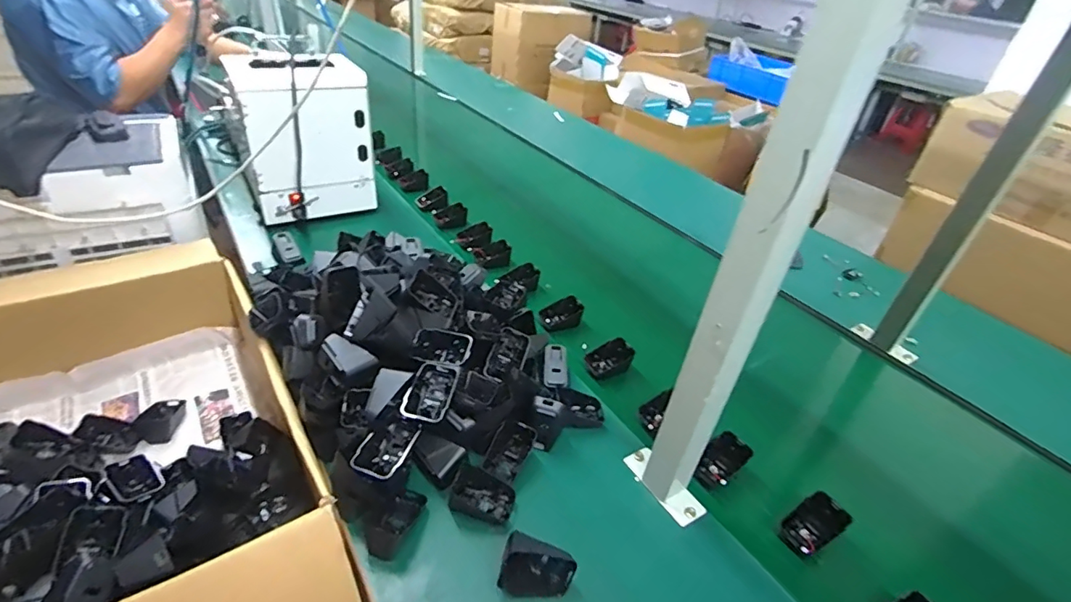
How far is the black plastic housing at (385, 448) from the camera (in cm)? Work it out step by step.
Edges: (399, 415), (368, 477)
Physical span ≈ 7.2 cm
Apparent span = √((399 − 368)² + (477 − 415)²) = 69 px
Focal length ≈ 510 px
Depth = focal length × physical span ÷ apparent span = 510 × 7.2 ÷ 69 = 53.2 cm
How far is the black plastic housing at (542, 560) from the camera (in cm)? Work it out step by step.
Edges: (502, 555), (570, 584)
Physical span ≈ 7.1 cm
Apparent span = √((570 − 502)² + (584 − 555)²) = 74 px
Depth = focal length × physical span ÷ apparent span = 510 × 7.1 ÷ 74 = 48.9 cm
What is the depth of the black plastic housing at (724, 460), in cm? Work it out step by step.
Edges: (740, 439), (699, 482)
Physical span ≈ 7.4 cm
Apparent span = √((740 − 699)² + (482 − 439)²) = 59 px
Depth = focal length × physical span ÷ apparent span = 510 × 7.4 ÷ 59 = 64.0 cm
